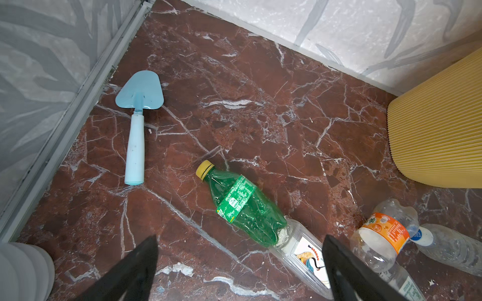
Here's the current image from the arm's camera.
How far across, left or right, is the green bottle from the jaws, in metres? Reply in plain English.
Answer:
Should be 0.015 metres to the right.
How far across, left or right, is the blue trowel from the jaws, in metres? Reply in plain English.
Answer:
Should be 0.162 metres to the left.
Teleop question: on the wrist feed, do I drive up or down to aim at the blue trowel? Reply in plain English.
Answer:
It has to go up to point at the blue trowel.
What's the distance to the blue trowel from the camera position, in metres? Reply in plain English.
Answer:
The camera is 0.278 metres from the blue trowel.
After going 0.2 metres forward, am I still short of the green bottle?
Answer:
no
